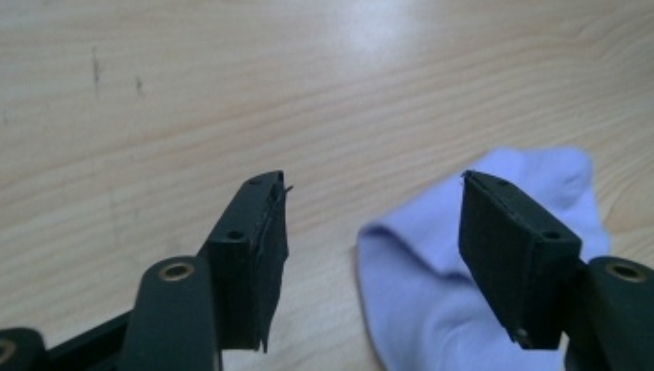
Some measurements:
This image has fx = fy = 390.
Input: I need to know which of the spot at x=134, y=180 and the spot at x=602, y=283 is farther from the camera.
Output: The spot at x=134, y=180.
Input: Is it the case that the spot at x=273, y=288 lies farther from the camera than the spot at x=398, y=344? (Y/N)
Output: N.
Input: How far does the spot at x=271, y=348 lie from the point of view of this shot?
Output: About 5.8 in.
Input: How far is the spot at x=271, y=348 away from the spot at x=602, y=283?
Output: About 4.6 in.
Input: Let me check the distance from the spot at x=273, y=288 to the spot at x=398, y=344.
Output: About 3.0 in.
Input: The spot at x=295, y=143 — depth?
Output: About 7.8 in.
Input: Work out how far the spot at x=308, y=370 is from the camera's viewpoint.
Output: About 5.7 in.
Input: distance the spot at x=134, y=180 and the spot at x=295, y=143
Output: About 3.0 in.
